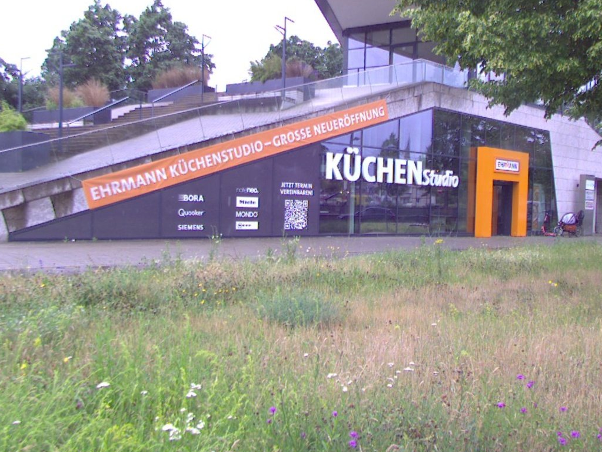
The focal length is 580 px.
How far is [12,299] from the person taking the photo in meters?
5.82

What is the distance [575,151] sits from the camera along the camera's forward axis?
3269 centimetres

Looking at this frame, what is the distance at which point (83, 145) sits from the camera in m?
19.9

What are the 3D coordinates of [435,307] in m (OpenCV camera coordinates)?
(1.67, 0.97, 7.18)

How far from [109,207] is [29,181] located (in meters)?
2.14

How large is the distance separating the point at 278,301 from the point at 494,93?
247 inches

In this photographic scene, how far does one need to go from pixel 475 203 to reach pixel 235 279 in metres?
21.0

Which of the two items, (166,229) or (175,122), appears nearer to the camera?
(166,229)

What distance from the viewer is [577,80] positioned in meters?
10.3

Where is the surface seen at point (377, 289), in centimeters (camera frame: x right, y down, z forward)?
(108, 86, 826)

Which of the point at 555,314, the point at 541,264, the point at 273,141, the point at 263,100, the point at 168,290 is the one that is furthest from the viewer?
the point at 263,100

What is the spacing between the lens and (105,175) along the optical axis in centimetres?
1660

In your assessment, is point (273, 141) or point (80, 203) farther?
point (273, 141)

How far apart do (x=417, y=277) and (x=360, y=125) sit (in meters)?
13.8

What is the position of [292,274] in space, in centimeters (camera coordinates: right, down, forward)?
(-13, 70, 884)

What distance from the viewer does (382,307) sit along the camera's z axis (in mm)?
6771

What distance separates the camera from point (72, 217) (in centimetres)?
1614

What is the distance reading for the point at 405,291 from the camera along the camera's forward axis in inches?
323

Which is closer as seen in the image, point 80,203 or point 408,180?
point 80,203

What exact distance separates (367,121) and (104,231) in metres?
10.6

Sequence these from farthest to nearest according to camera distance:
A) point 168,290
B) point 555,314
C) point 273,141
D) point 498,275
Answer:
point 273,141 → point 498,275 → point 168,290 → point 555,314

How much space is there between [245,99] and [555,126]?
58.2 feet

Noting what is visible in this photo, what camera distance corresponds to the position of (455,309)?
6.92 meters
